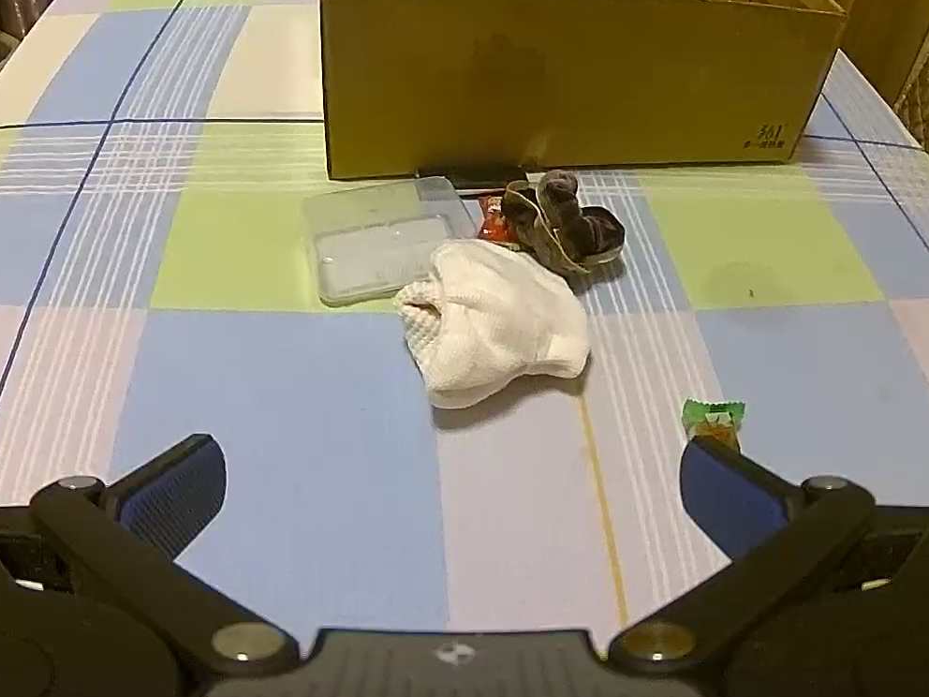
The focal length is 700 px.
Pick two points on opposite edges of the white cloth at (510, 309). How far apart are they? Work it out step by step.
True size ≈ 8.6 cm
Edges: (406, 338), (572, 293)
Apparent size = √((572 − 406)² + (338 − 293)²) = 172 px
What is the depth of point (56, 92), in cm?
46.8
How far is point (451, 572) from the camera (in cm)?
26.2
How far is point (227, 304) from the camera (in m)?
0.349
